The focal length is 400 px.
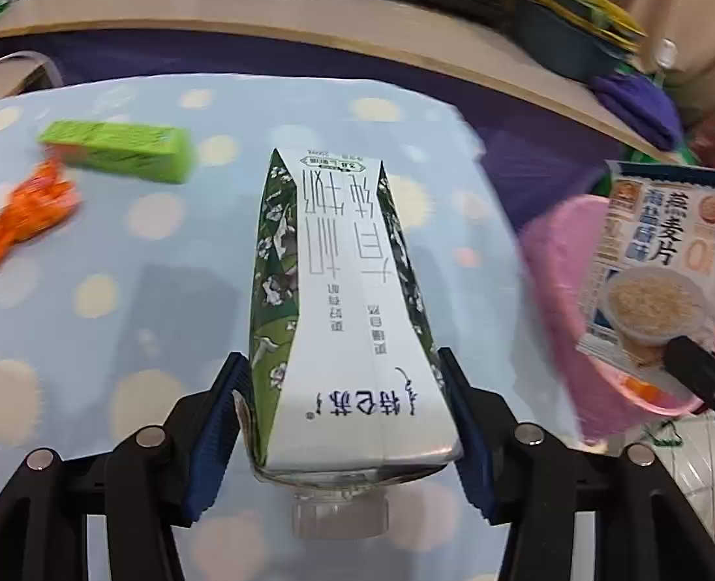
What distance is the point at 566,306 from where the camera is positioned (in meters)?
0.28

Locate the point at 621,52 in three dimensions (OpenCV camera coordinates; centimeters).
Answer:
(42.7, -35.9, 44.7)

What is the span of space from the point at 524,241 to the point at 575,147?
15.71 inches

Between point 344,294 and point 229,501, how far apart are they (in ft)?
0.54

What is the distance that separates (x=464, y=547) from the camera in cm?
20.7

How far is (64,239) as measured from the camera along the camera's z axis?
0.25 m

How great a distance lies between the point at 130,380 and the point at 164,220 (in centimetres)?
12.7

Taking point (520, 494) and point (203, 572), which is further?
point (203, 572)

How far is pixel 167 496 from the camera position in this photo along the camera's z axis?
6.3cm

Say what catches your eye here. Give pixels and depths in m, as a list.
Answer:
- green box (119, 149): 0.258 m
- green milk carton (347, 310): 0.102 m
- blue tablecloth (12, 382): 0.187 m
- orange wrapper (27, 217): 0.223 m

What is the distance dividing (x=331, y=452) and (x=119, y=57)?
2.293 feet

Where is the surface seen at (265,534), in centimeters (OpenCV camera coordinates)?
(-4.9, 13.9, 19.2)

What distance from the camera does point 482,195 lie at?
373 mm

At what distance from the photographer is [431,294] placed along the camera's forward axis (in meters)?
0.29

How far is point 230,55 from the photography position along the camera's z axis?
461 mm

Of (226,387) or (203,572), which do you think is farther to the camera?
(203,572)

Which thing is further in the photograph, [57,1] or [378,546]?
[57,1]

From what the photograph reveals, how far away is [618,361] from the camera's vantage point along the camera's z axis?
6.99 inches
